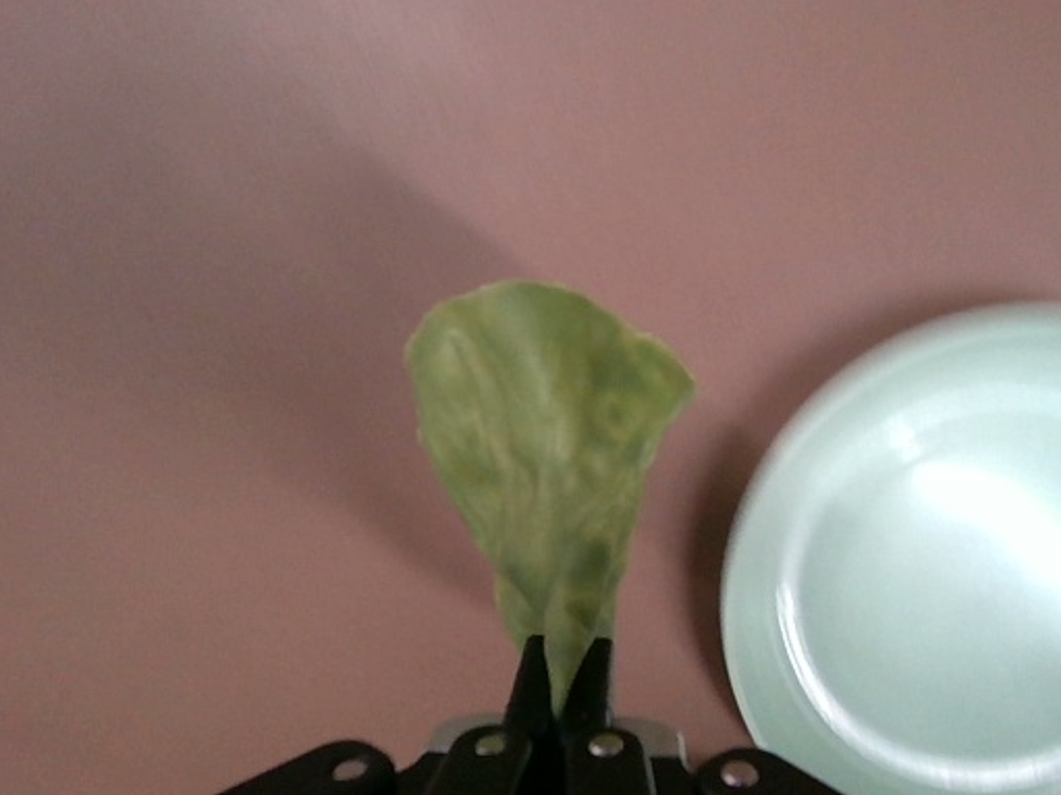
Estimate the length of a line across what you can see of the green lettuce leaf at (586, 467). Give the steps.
Real span ≈ 5.2 cm
Endpoints: (465, 523), (665, 431)
Span in the image = √((665 − 465)² + (523 − 431)²) = 220 px
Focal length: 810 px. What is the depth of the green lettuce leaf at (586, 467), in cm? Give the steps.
Distance from the camera = focal length × real span ÷ span in the image = 810 × 5.2 ÷ 220 = 19.1 cm
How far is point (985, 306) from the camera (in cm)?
27.8
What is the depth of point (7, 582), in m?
0.304
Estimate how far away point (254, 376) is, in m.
0.290
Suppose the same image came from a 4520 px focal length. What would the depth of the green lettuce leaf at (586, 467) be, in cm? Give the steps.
Distance from the camera = focal length × real span ÷ span in the image = 4520 × 5.2 ÷ 220 = 106.8 cm
